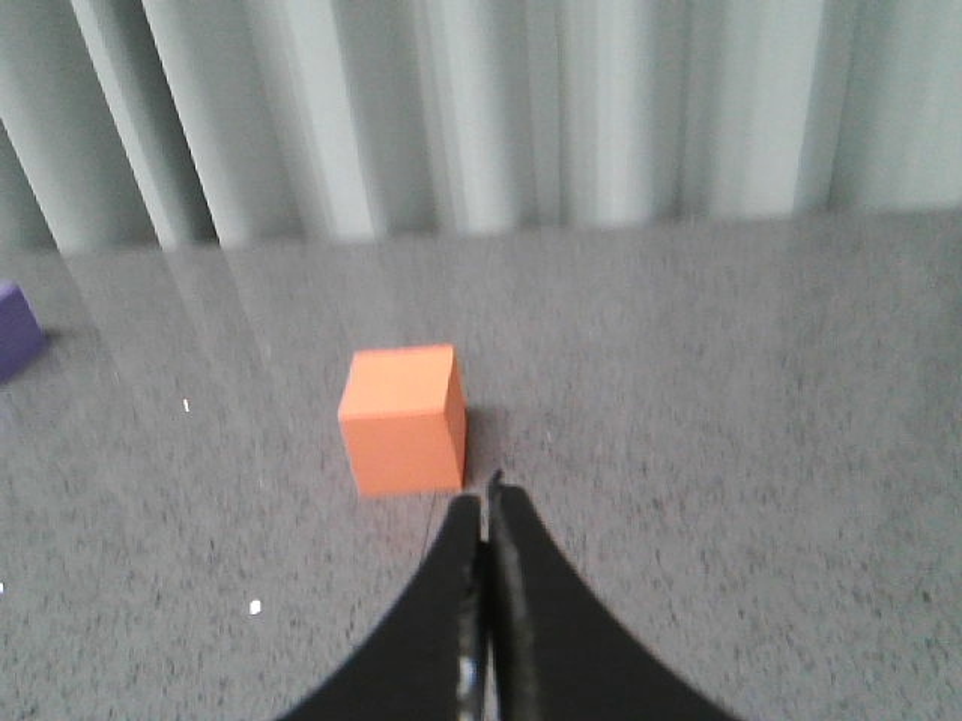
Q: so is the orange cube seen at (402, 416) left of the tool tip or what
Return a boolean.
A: True
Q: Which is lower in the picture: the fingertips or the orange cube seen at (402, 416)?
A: The fingertips are lower in the picture.
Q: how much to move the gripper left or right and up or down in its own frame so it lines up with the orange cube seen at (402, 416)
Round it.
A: You'd move 4 centimeters left and 10 centimeters down.
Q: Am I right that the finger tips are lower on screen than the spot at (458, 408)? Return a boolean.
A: True.
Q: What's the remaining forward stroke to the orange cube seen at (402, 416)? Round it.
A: I'd say 26 centimeters.
